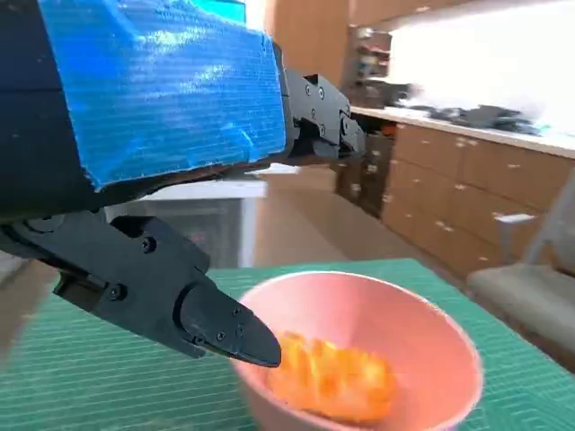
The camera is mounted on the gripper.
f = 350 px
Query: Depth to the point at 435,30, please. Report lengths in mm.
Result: 2666 mm
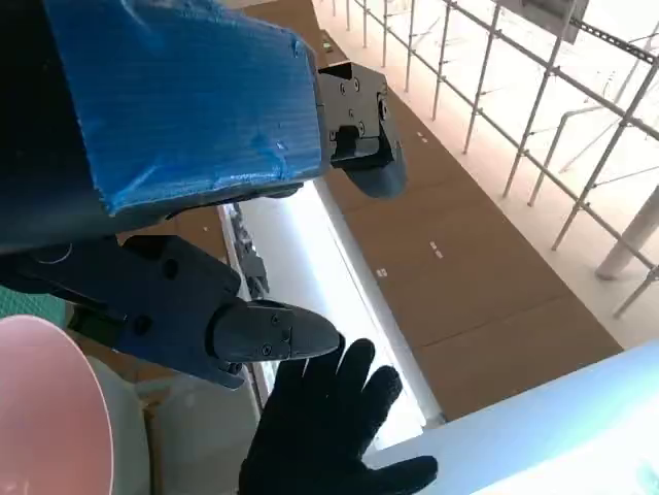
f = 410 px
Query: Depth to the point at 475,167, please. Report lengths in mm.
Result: 3213 mm
